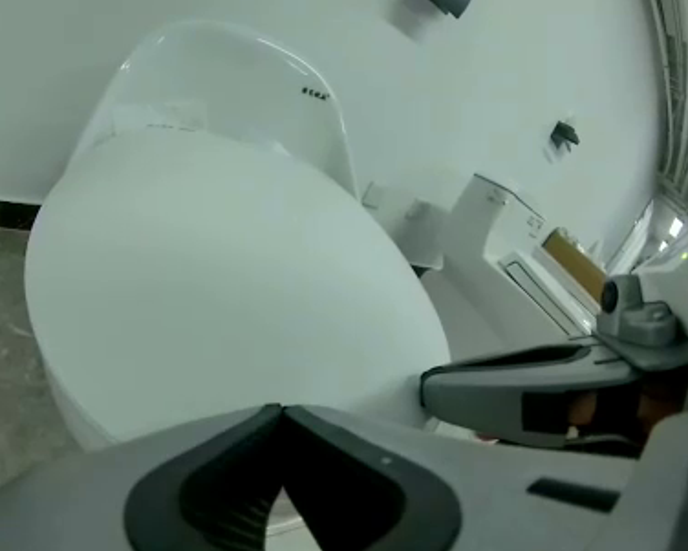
1. Pixel [365, 35] — depth?
A. 53 inches
B. 25 inches
B
2. What distance separates pixel [482, 372] from the camera?
A. 5 inches
B. 3 inches
A
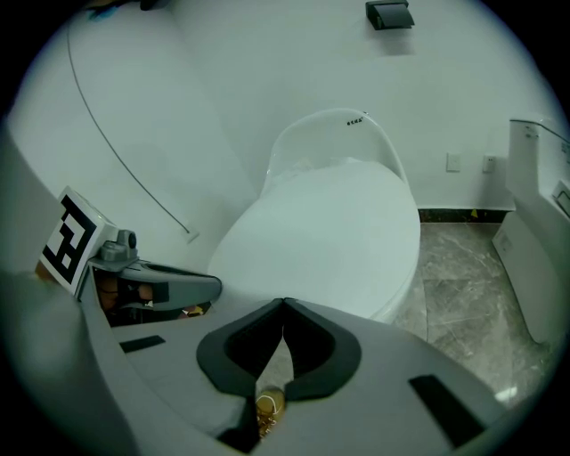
3. Pixel [194, 235] — depth?
A. 27 inches
B. 41 inches
C. 63 inches
D. 17 inches
A
4. What distance separates pixel [178, 297] from the camera?
A. 2 inches
B. 16 inches
C. 4 inches
D. 8 inches
C
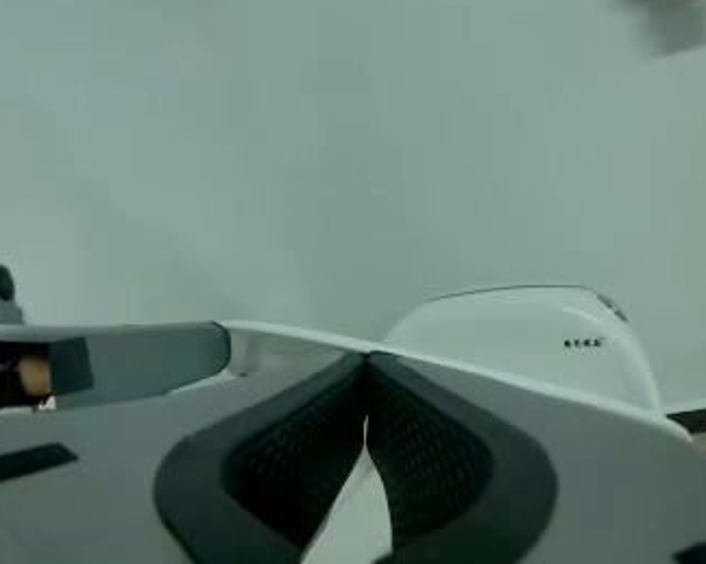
5. Pixel [79, 345] — depth?
A. 4 inches
B. 2 inches
A
6. What distance separates pixel [502, 62] from the camera?
A. 36 inches
B. 139 inches
C. 71 inches
D. 18 inches
D
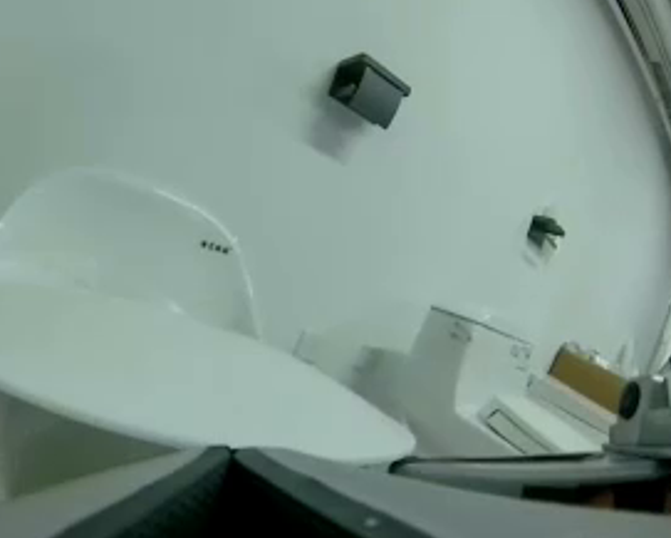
7. Pixel [451, 370] — depth?
A. 39 inches
B. 55 inches
A
8. What distance separates pixel [196, 306] from the camera?
A. 21 inches
B. 34 inches
A
